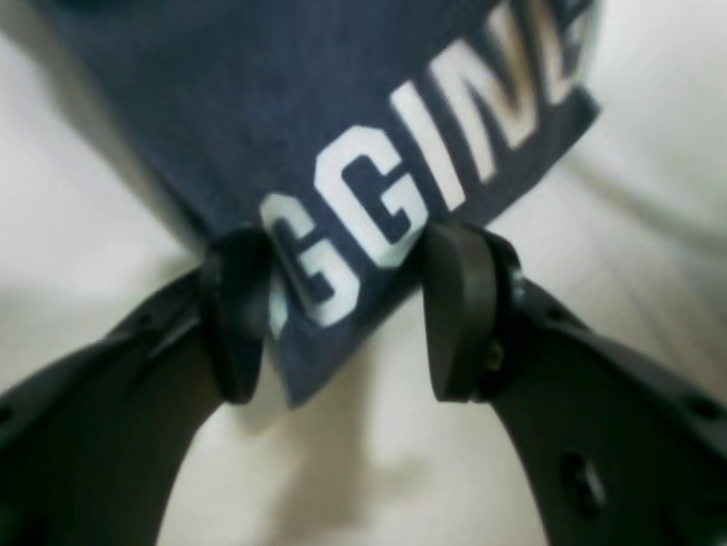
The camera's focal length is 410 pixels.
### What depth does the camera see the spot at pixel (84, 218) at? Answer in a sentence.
From where the picture was taken, the spot at pixel (84, 218) is about 14.3 centimetres away.

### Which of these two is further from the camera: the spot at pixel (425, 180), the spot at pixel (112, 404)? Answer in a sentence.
Comparing the spot at pixel (425, 180) with the spot at pixel (112, 404), the object at greater depth is the spot at pixel (425, 180).

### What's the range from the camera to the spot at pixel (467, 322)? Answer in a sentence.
Measured from the camera, the spot at pixel (467, 322) is 8.3 centimetres away.

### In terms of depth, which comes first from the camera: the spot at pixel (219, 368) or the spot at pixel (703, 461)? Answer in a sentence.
Weighing the spot at pixel (219, 368) against the spot at pixel (703, 461) for camera distance, the nearer is the spot at pixel (703, 461).

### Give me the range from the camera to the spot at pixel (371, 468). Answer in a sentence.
The estimated depth of the spot at pixel (371, 468) from the camera is 15.5 centimetres.

